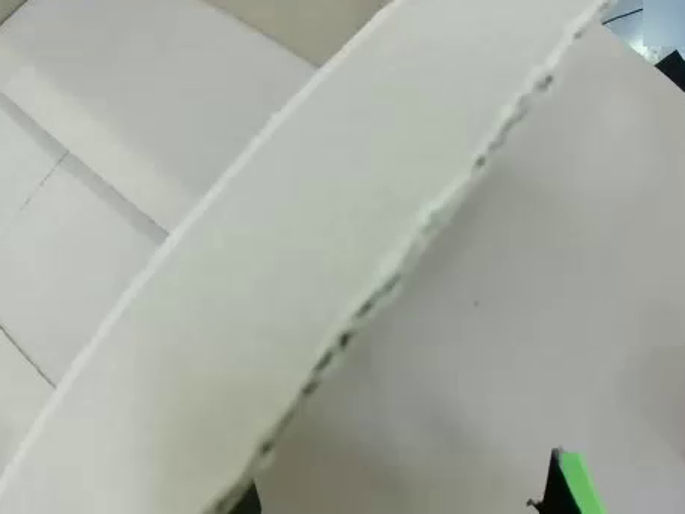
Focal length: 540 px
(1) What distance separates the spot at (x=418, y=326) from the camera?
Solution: 25.9 cm
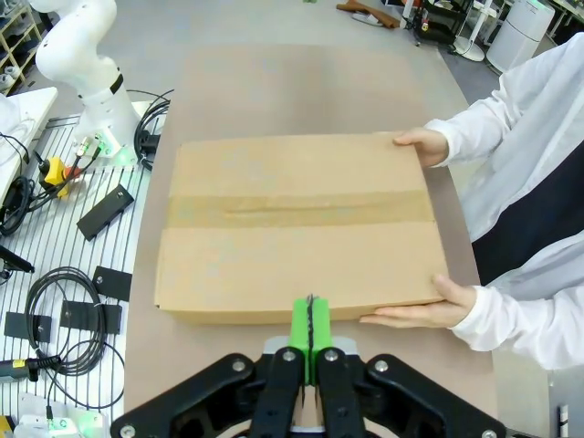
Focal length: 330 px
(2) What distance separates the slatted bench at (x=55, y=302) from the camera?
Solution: 58.1 cm
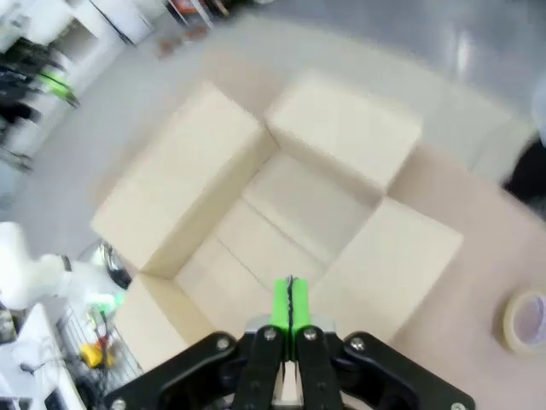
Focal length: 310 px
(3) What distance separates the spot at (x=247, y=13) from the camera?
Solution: 241.2 cm
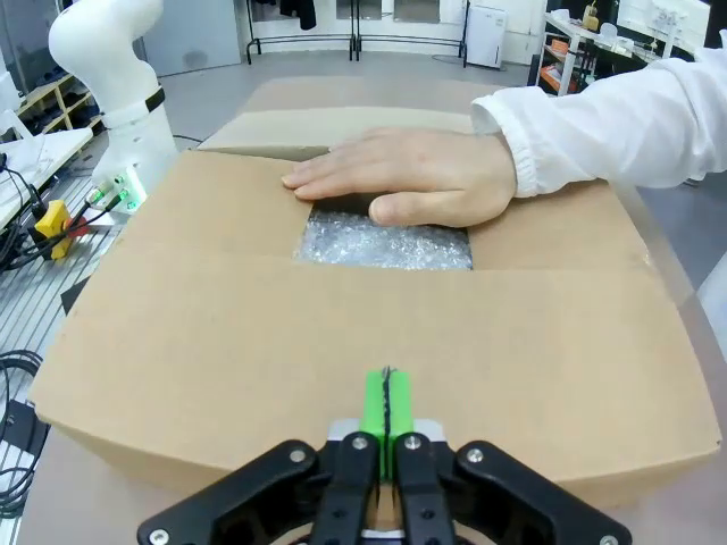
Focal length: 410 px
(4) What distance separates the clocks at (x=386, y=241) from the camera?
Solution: 25.1 cm
